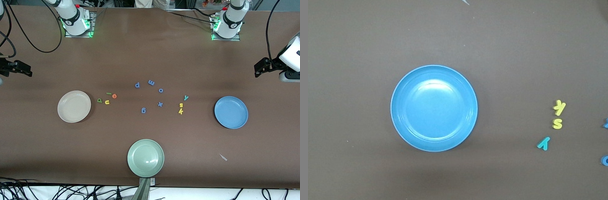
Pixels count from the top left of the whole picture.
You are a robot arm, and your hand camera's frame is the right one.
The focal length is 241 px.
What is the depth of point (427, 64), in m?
0.557
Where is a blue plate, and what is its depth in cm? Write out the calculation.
Location: (434, 108)
Opposite edges: (390, 108), (477, 108)
Size in pixels = 477 − 390 = 87 px
Physical size ≈ 19.7 cm
Distance from the camera = focal length × physical size ÷ size in pixels = 241 × 19.7 ÷ 87 = 54.6 cm
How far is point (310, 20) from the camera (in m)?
0.551
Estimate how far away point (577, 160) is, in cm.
57.2
